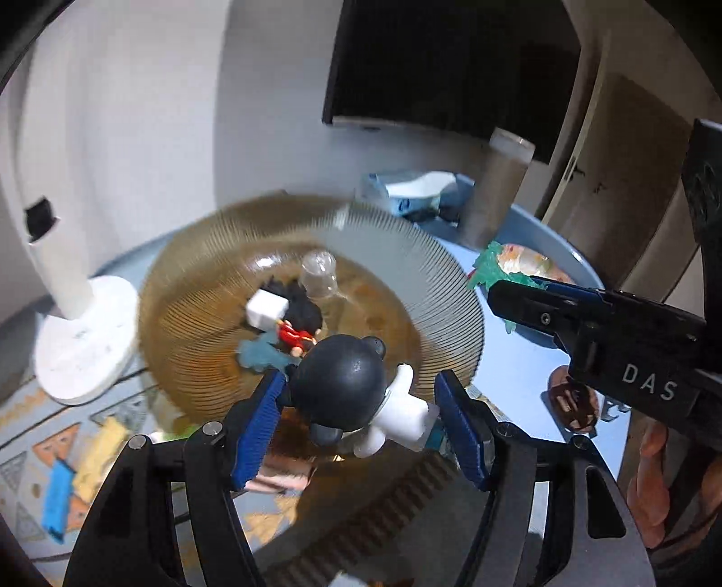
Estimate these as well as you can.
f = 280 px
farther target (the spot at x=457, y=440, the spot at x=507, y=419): The spot at x=507, y=419
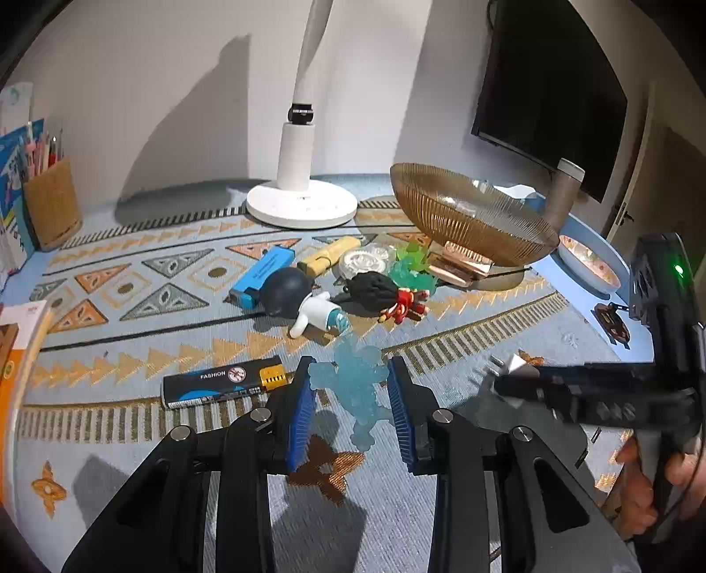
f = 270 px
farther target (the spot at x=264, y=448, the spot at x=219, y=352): The spot at x=219, y=352
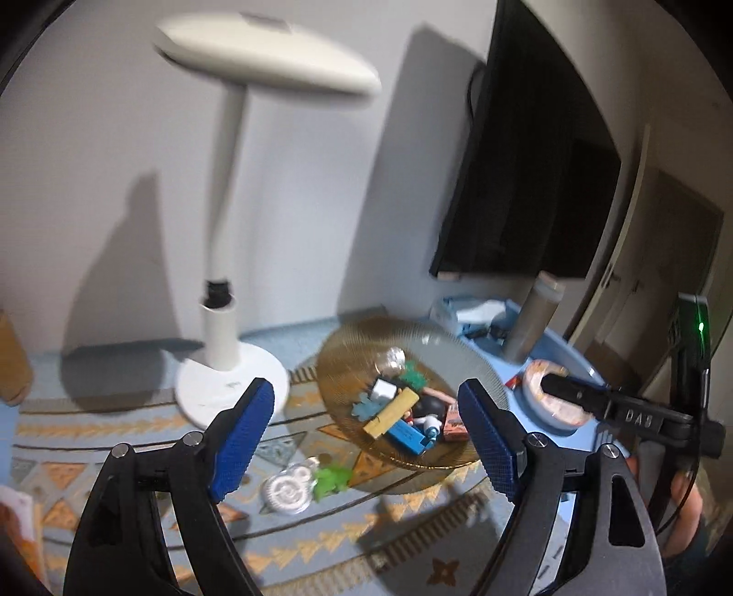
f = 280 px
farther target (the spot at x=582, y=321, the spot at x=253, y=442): The spot at x=582, y=321
